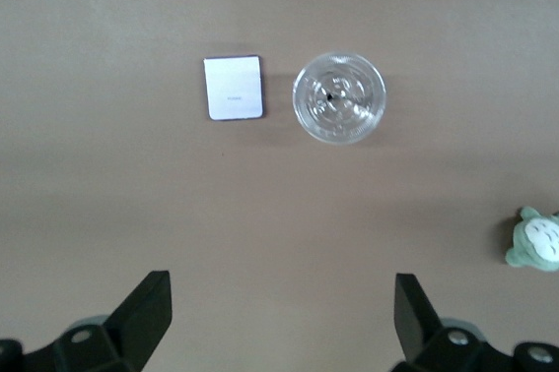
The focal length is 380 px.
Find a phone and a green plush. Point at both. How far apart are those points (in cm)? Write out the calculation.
Phone: at (234, 89), depth ≈ 53.6 cm
Green plush: at (545, 242), depth ≈ 52.9 cm
Gap in the image plane ≈ 48.7 cm
Depth gap = 53.6 - 52.9 = 0.7 cm
Distance = sqrt(gap in the image plane^2 + depth gap^2) = sqrt(48.7^2 + 0.7^2) = 48.7 cm
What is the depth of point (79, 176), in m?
0.56
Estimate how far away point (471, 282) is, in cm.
60.5
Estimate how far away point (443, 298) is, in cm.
60.9
